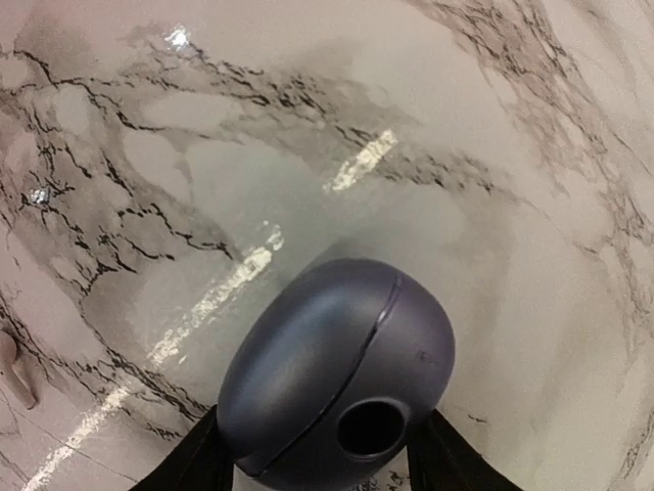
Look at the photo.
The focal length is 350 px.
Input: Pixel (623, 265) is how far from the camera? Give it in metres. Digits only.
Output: 0.10
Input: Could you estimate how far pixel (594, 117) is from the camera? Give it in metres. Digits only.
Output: 0.09
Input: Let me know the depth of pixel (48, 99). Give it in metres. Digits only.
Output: 0.09
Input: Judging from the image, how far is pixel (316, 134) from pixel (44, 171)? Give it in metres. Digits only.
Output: 0.09
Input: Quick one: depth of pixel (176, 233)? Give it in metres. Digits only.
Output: 0.09
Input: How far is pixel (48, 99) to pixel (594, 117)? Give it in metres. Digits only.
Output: 0.19
